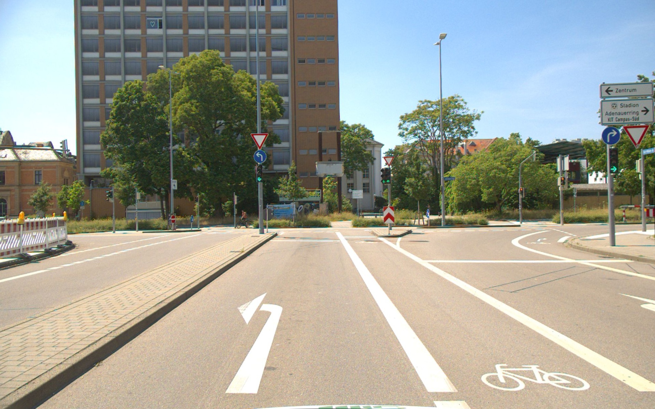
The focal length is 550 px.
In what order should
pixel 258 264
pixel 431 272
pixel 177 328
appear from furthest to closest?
pixel 258 264 > pixel 431 272 > pixel 177 328

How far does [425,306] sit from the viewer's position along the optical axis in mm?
8351

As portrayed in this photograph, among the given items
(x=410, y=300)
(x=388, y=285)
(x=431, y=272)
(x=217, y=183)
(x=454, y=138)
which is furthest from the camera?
(x=454, y=138)

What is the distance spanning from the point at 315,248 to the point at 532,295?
1066 centimetres

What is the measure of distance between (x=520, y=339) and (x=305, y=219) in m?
55.7

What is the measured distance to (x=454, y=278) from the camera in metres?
11.6

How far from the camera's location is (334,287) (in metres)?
10.3

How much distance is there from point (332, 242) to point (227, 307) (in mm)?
14279

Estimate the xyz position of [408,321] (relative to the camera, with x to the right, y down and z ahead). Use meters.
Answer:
(1.00, 1.53, 7.33)

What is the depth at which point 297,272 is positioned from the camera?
12460 mm

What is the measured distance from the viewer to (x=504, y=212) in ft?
196

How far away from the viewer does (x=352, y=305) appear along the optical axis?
8.47 metres

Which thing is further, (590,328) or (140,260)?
(140,260)

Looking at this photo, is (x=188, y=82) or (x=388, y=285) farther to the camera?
(x=188, y=82)

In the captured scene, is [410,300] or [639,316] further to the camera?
[410,300]

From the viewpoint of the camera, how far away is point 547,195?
57065 millimetres

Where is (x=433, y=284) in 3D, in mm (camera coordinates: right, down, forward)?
(1973, 1551, 10788)

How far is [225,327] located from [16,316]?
327cm

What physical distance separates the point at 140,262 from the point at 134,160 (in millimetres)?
49962

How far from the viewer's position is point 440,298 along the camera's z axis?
361 inches

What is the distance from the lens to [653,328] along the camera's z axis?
6.95m

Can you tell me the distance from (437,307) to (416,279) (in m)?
3.15

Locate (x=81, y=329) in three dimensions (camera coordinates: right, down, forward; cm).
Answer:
(-279, 135, 610)
